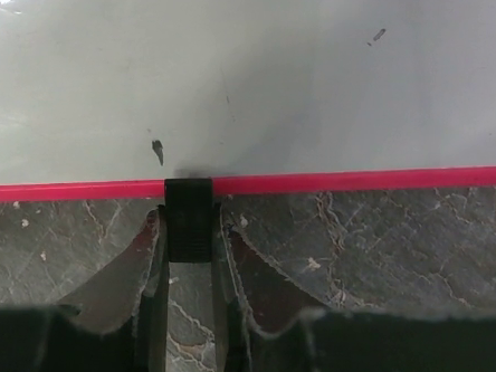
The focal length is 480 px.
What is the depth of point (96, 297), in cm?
8.1
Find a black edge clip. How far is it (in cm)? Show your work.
Pixel: (187, 194)
Edges: (189, 179), (189, 263)
Apparent size = 263 − 179 = 84 px
True size ≈ 2.5 cm
Distance = focal length × true size ÷ apparent size = 480 × 2.5 ÷ 84 = 14.3 cm
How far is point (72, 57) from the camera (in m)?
0.140
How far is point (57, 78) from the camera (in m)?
0.143
